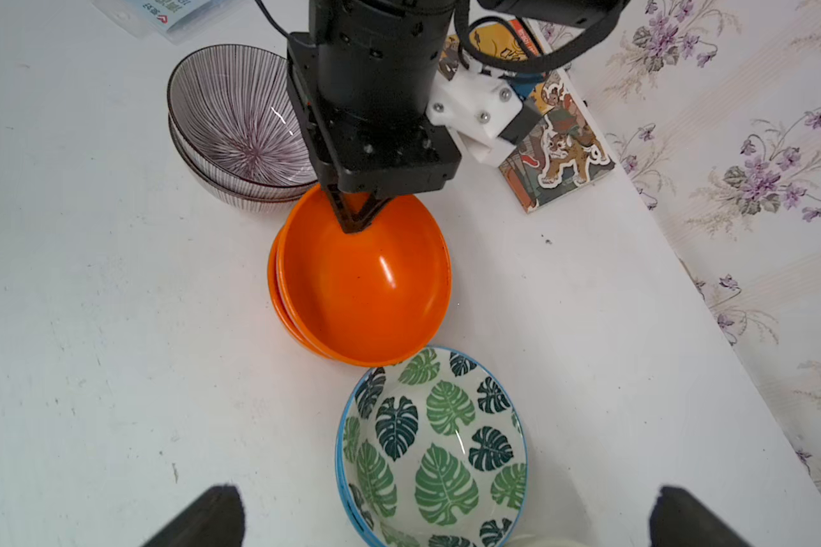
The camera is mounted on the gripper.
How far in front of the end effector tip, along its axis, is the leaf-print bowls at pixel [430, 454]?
0.152 metres
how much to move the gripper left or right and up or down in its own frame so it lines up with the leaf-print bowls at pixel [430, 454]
left by 0.007 metres, down by 0.158 metres
